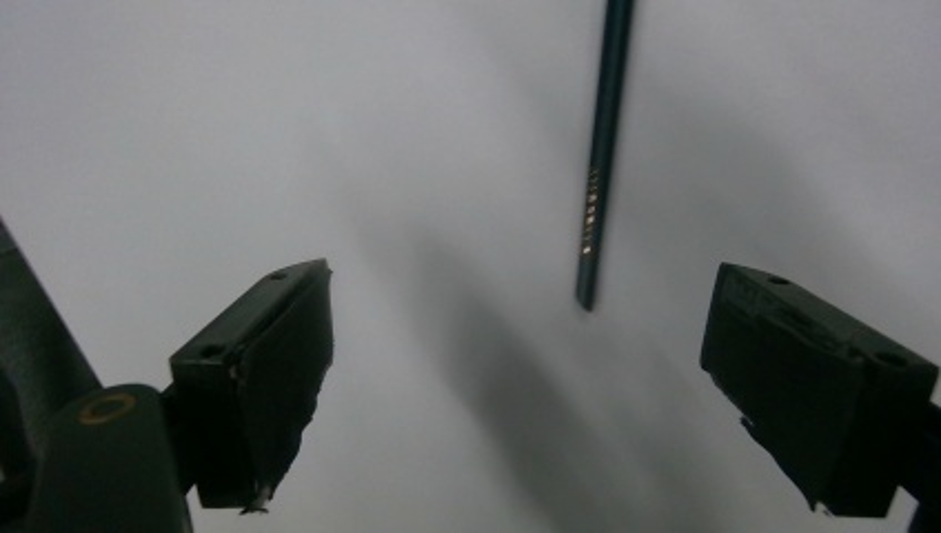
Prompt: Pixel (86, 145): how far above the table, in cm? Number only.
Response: 0.0

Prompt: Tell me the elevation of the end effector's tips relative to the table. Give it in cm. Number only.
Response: 2.7

